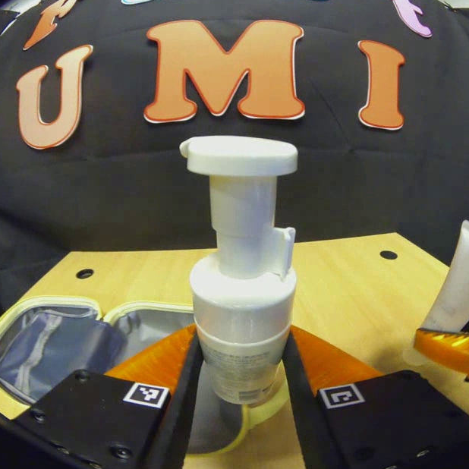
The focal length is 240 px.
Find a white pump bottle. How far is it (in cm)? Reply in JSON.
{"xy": [243, 278], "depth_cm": 9.4}
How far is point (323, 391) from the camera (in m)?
0.064
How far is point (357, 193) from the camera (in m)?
0.638
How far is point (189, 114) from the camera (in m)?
0.506
